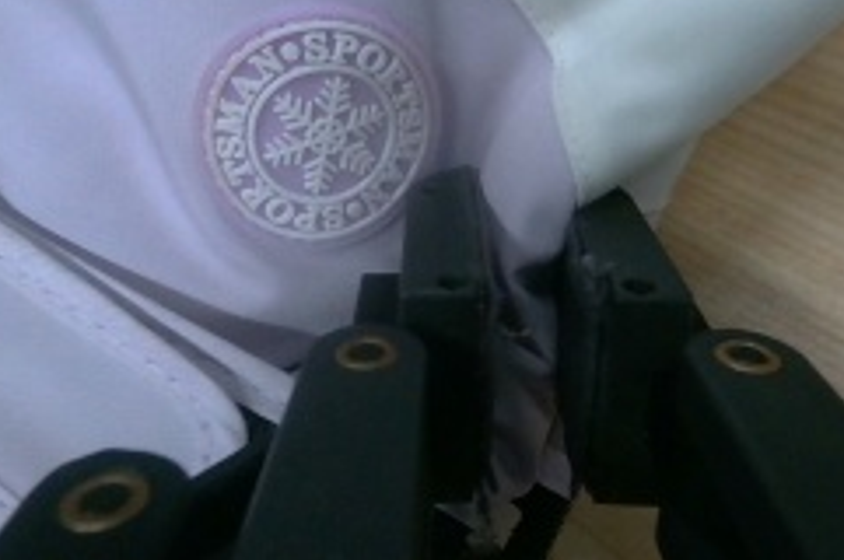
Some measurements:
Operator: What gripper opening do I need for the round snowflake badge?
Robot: 26 mm
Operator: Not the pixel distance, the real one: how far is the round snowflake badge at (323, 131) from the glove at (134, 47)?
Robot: 24 mm
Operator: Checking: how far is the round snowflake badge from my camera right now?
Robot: 92 mm
